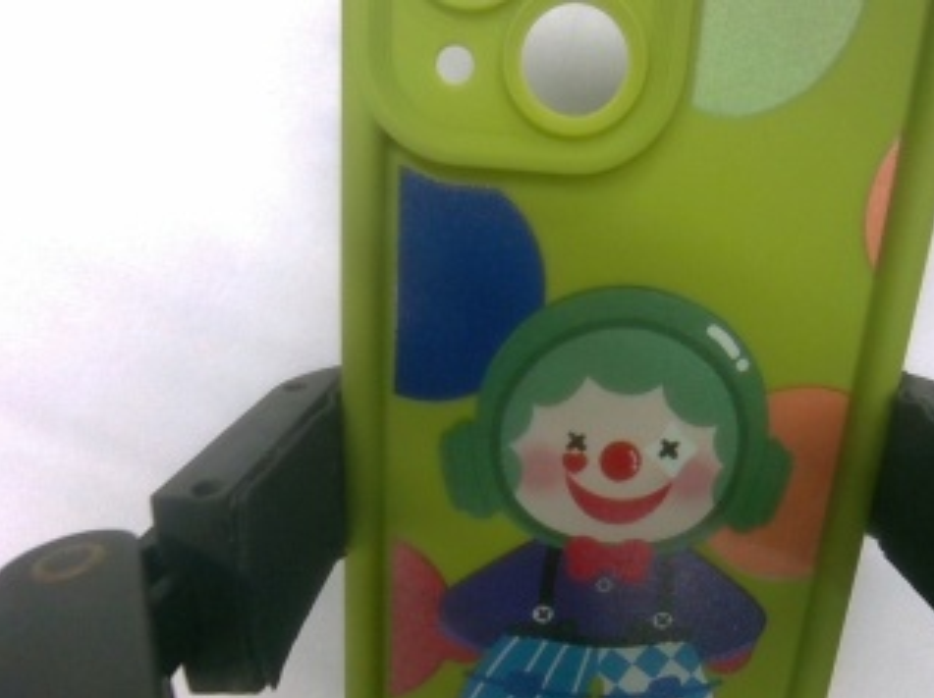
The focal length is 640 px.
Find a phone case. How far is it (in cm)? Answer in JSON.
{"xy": [649, 169], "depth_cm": 7.2}
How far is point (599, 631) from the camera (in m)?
0.085
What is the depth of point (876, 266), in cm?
7.6
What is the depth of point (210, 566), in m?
0.058
